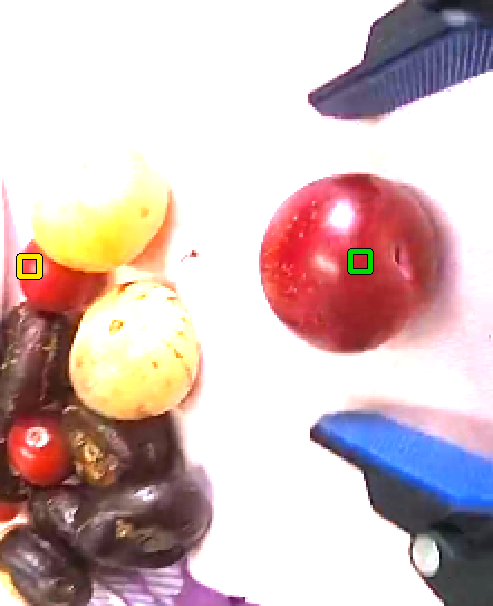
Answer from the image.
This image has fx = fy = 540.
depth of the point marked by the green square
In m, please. 0.102 m
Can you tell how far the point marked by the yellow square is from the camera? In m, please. 0.174 m
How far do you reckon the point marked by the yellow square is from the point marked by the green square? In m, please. 0.120 m
